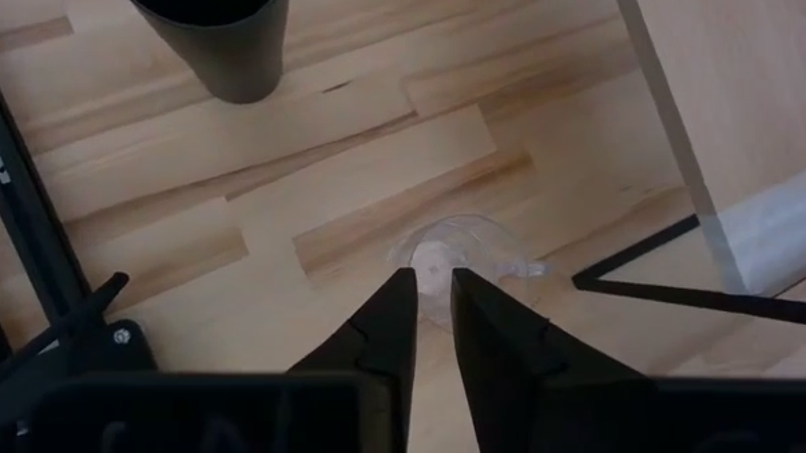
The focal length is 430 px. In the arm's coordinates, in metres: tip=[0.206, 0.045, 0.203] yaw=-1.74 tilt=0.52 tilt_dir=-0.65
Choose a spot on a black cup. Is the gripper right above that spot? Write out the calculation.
Black cup: at (214, 12)
Spot straight below the gripper: (334, 273)
Gap right in the picture ~ -0.080 m
Gap up in the picture ~ 0.161 m
Picture right, in the arm's axes = (cos(yaw), sin(yaw)) = (cos(-1.74), sin(-1.74)) = (-0.168, -0.986)
Picture up, in the arm's axes = (-sin(yaw), cos(yaw)) = (0.986, -0.168)
Move = gap right * picture right + gap up * picture up = -0.080 * (-0.168, -0.986) + 0.161 * (0.986, -0.168) = (0.172, 0.052) m
Goal = tip + move = (0.206, 0.045) + (0.172, 0.052) = (0.378, 0.097) m
Length of the move = sqrt(0.172**2 + 0.052**2) = 0.180 m
Lined up (within 0.02 m)? 0.180 >= 0.02, so no
